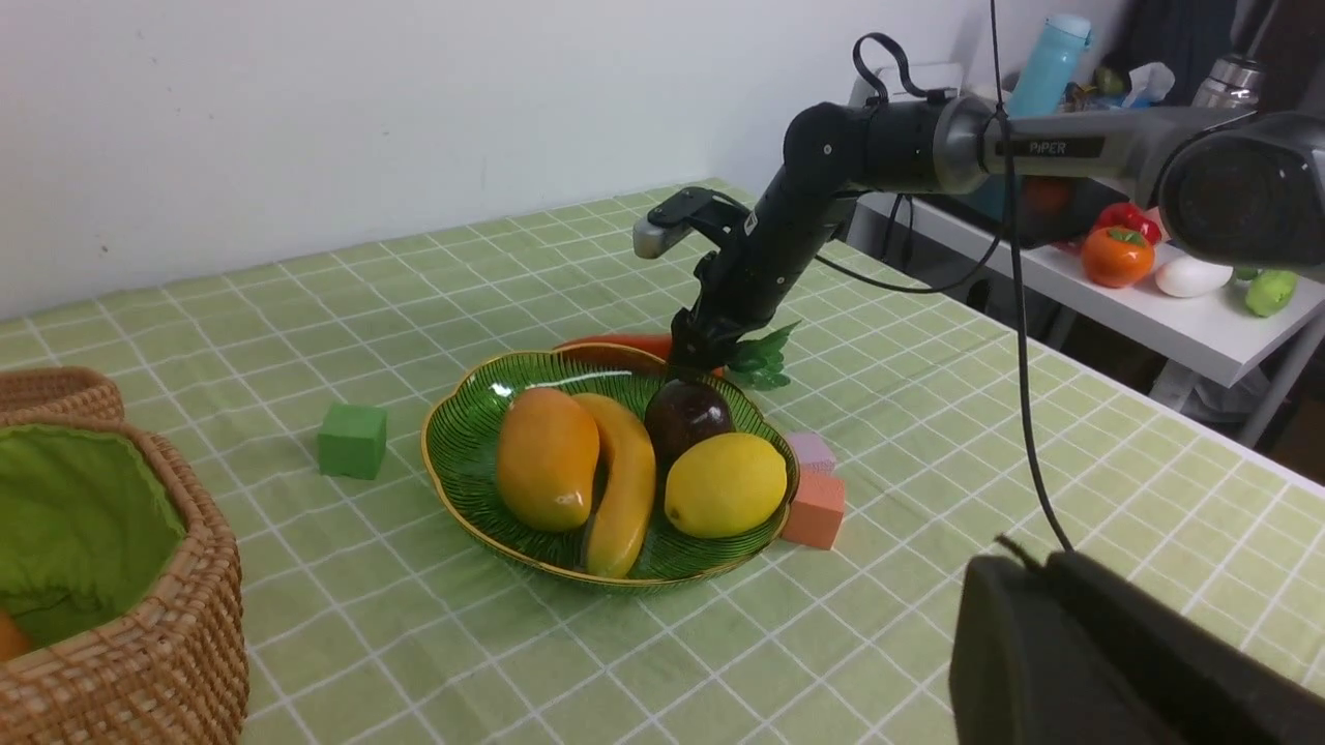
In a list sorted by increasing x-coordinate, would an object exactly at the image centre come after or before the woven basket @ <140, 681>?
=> after
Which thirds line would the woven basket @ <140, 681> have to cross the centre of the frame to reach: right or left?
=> right
